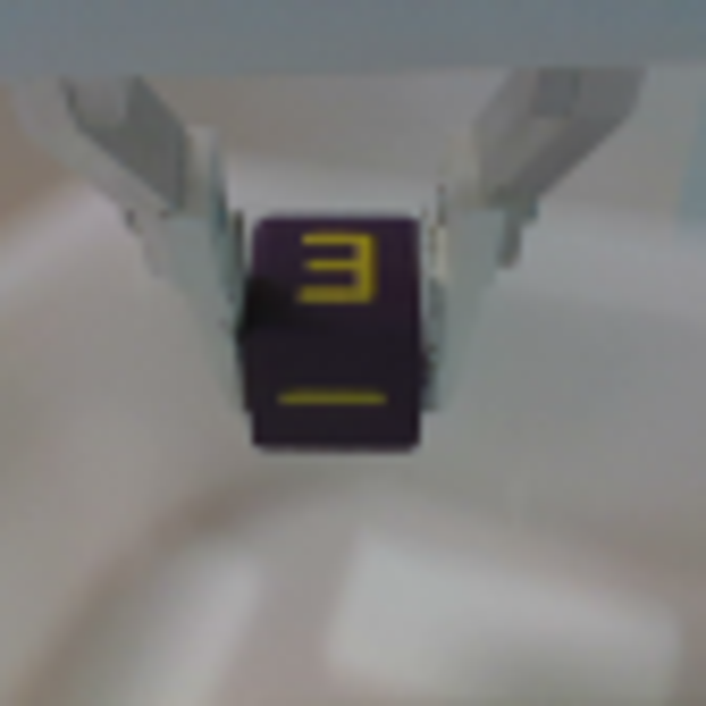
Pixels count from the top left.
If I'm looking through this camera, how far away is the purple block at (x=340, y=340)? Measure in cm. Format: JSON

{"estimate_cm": 16.8}

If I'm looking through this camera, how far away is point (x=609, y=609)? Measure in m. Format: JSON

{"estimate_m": 0.244}

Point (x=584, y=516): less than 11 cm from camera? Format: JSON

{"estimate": false}

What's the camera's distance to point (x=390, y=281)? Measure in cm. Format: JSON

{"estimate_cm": 17.6}

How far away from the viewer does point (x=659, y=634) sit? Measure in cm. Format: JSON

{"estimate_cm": 24.0}

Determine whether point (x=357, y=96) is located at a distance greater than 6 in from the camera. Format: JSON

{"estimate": true}

